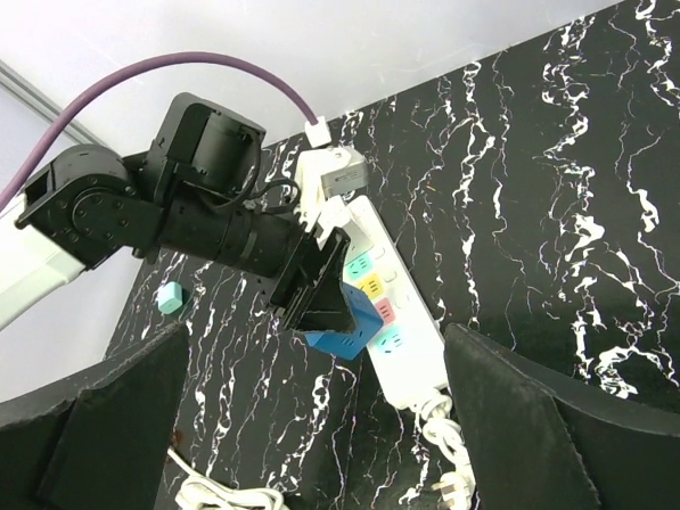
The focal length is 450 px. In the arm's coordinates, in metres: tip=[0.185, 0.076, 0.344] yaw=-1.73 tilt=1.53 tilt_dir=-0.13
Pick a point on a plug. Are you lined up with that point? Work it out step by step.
Plug: pixel (456, 484)
Spot straight below the gripper: (540, 500)
Offset right in the picture ~ -0.061 m
Offset up in the picture ~ 0.015 m
Picture right, in the arm's axes = (cos(yaw), sin(yaw)) = (cos(-1.73), sin(-1.73)) = (-0.159, -0.987)
Picture up, in the arm's axes = (-sin(yaw), cos(yaw)) = (0.987, -0.159)
Move = offset right * picture right + offset up * picture up = -0.061 * (-0.159, -0.987) + 0.015 * (0.987, -0.159) = (0.025, 0.058) m
New position = tip + move = (0.185, 0.076) + (0.025, 0.058) = (0.210, 0.134) m
Distance to move = sqrt(0.025**2 + 0.058**2) = 0.063 m
Lined up (within 0.02 m)? 0.063 >= 0.02, so no
